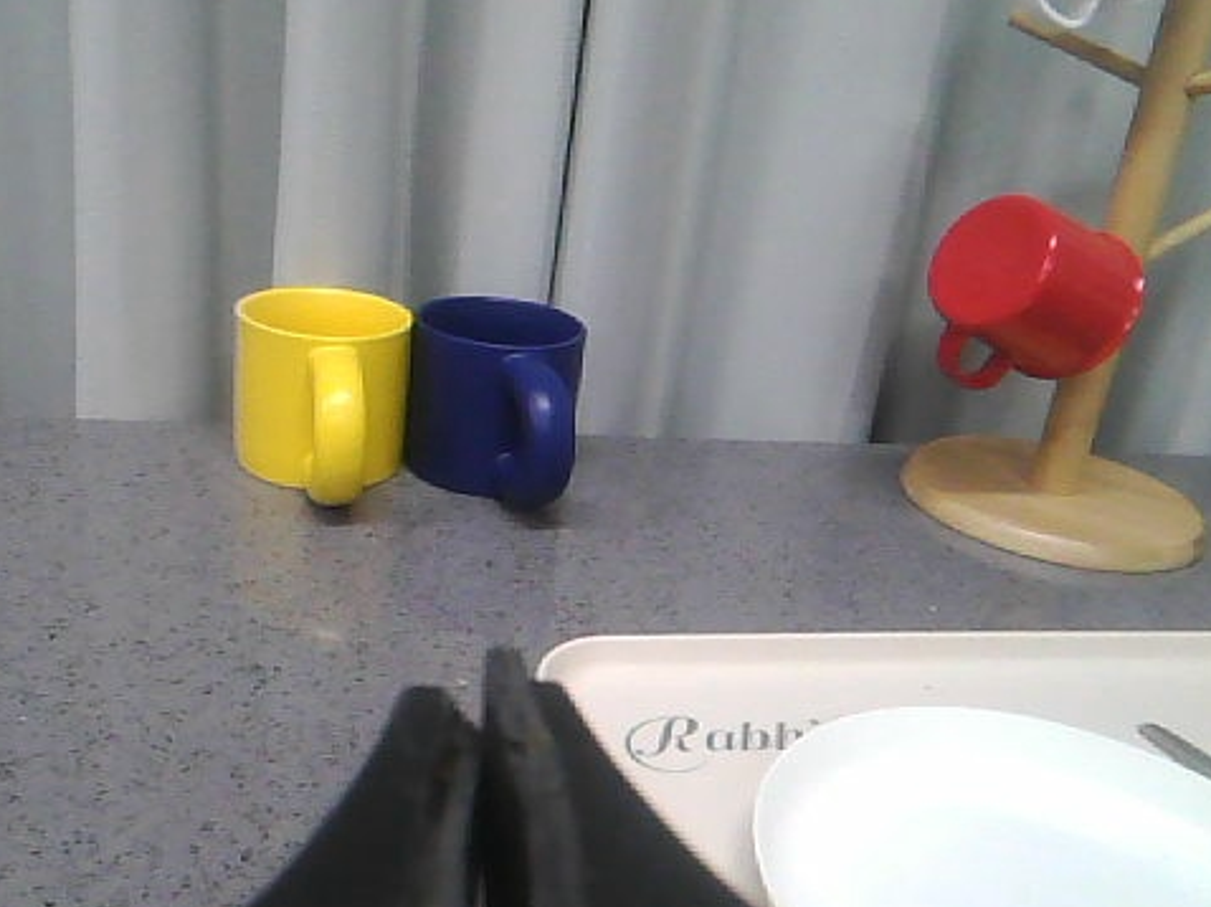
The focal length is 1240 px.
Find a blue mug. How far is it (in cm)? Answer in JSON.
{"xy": [492, 388], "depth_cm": 59.5}
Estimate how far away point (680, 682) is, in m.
0.475
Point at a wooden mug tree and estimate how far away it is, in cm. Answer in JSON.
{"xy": [1057, 502], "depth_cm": 65.6}
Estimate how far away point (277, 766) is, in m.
0.410
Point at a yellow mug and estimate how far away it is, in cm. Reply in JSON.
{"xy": [317, 393], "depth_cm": 56.6}
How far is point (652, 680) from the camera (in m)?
0.475
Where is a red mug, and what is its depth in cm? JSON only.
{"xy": [1027, 285], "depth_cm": 55.8}
